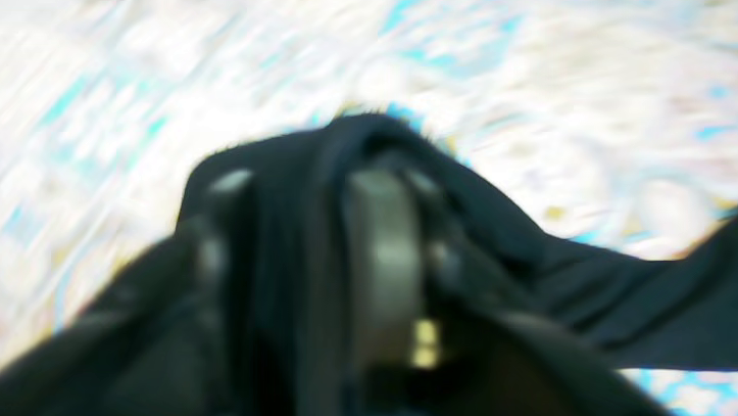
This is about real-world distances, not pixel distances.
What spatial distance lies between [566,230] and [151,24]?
32.6 cm

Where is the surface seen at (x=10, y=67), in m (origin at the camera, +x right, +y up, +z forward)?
(-0.268, 0.105, 0.399)

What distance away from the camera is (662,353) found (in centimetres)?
27.8

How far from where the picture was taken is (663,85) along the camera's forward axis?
0.37 meters

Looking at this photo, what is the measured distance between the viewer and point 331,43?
0.39 m

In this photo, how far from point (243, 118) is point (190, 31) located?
0.10 m

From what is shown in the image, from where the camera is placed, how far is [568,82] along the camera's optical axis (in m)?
0.37

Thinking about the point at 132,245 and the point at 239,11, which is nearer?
the point at 132,245

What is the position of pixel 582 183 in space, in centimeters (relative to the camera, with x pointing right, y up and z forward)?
(12.3, 1.4, 33.5)

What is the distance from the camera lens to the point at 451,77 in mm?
374

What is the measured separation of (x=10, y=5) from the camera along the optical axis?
0.43 meters

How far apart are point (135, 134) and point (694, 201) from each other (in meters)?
0.35

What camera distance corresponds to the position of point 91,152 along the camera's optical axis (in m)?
0.36

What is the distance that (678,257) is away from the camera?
0.30 m

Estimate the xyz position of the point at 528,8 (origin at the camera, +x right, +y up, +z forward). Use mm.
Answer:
(108, 135, 399)

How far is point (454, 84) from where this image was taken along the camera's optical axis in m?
0.37

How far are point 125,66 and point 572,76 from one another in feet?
1.00

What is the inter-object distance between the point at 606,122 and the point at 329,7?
0.20 meters

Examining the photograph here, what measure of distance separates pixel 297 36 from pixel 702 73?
0.872 feet
